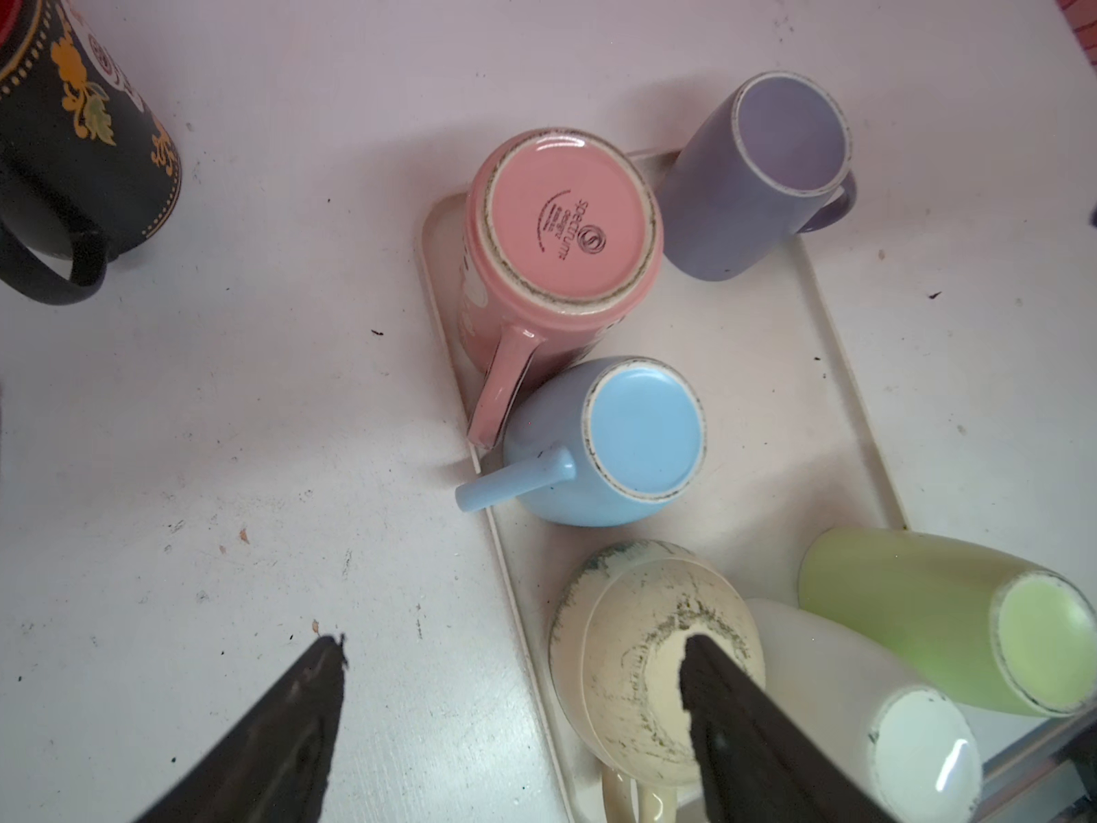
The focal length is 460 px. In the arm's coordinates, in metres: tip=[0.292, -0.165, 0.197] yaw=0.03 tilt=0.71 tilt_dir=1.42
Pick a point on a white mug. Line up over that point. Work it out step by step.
White mug: pixel (643, 595)
Going straight down, the gripper lands at: (460, 573)
Offset right in the picture ~ 0.076 m
Offset up in the picture ~ -0.002 m
Picture right, in the arm's axes = (cos(yaw), sin(yaw)) = (cos(0.03), sin(0.03)) = (1.000, 0.030)
Picture up, in the arm's axes = (-sin(yaw), cos(yaw)) = (-0.030, 1.000)
Move = offset right * picture right + offset up * picture up = 0.076 * (1.000, 0.030) + (-0.002) * (-0.030, 1.000) = (0.076, 0.000) m
Target = tip + move = (0.292, -0.165) + (0.076, 0.000) = (0.368, -0.165) m
Distance to move = sqrt(0.076**2 + 0.000**2) = 0.076 m
Already lined up (within 0.02 m)? 0.076 >= 0.02, so no
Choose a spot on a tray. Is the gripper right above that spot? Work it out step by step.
Tray: pixel (794, 475)
Going straight down, the gripper lands at: (460, 573)
Offset right in the picture ~ 0.226 m
Offset up in the picture ~ 0.054 m
Picture right, in the arm's axes = (cos(yaw), sin(yaw)) = (cos(0.03), sin(0.03)) = (1.000, 0.030)
Picture up, in the arm's axes = (-sin(yaw), cos(yaw)) = (-0.030, 1.000)
Move = offset right * picture right + offset up * picture up = 0.226 * (1.000, 0.030) + 0.054 * (-0.030, 1.000) = (0.224, 0.061) m
Target = tip + move = (0.292, -0.165) + (0.224, 0.061) = (0.516, -0.104) m
Distance to move = sqrt(0.224**2 + 0.061**2) = 0.232 m
Lined up (within 0.02 m)? 0.232 >= 0.02, so no
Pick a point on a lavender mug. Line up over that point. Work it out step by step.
Lavender mug: pixel (757, 184)
Going straight down, the gripper lands at: (460, 573)
Offset right in the picture ~ 0.151 m
Offset up in the picture ~ 0.192 m
Picture right, in the arm's axes = (cos(yaw), sin(yaw)) = (cos(0.03), sin(0.03)) = (1.000, 0.030)
Picture up, in the arm's axes = (-sin(yaw), cos(yaw)) = (-0.030, 1.000)
Move = offset right * picture right + offset up * picture up = 0.151 * (1.000, 0.030) + 0.192 * (-0.030, 1.000) = (0.145, 0.197) m
Target = tip + move = (0.292, -0.165) + (0.145, 0.197) = (0.437, 0.032) m
Distance to move = sqrt(0.145**2 + 0.197**2) = 0.245 m
Already lined up (within 0.02 m)? 0.245 >= 0.02, so no
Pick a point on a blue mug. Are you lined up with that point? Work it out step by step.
Blue mug: pixel (607, 433)
Going straight down, the gripper lands at: (460, 573)
Offset right in the picture ~ 0.053 m
Offset up in the picture ~ 0.060 m
Picture right, in the arm's axes = (cos(yaw), sin(yaw)) = (cos(0.03), sin(0.03)) = (1.000, 0.030)
Picture up, in the arm's axes = (-sin(yaw), cos(yaw)) = (-0.030, 1.000)
Move = offset right * picture right + offset up * picture up = 0.053 * (1.000, 0.030) + 0.060 * (-0.030, 1.000) = (0.051, 0.062) m
Target = tip + move = (0.292, -0.165) + (0.051, 0.062) = (0.343, -0.103) m
Distance to move = sqrt(0.051**2 + 0.062**2) = 0.080 m
Lined up (within 0.02 m)? 0.080 >= 0.02, so no
